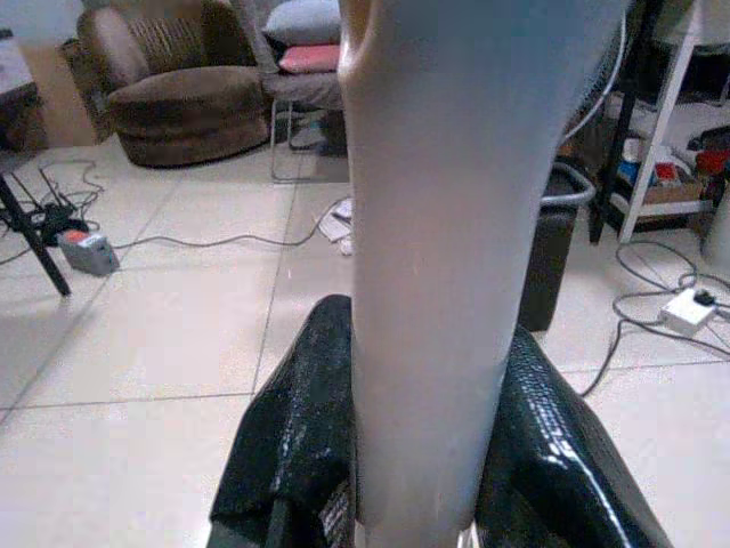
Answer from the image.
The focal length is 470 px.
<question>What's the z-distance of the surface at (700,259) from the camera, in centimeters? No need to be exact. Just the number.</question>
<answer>121</answer>
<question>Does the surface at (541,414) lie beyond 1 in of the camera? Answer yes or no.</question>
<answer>Yes.</answer>
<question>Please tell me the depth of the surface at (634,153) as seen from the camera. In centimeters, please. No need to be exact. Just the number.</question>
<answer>131</answer>
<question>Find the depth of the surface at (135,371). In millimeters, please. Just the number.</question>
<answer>1029</answer>
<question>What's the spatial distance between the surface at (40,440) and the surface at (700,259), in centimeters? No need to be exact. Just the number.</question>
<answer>159</answer>
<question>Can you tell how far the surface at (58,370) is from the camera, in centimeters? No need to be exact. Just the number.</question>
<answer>105</answer>
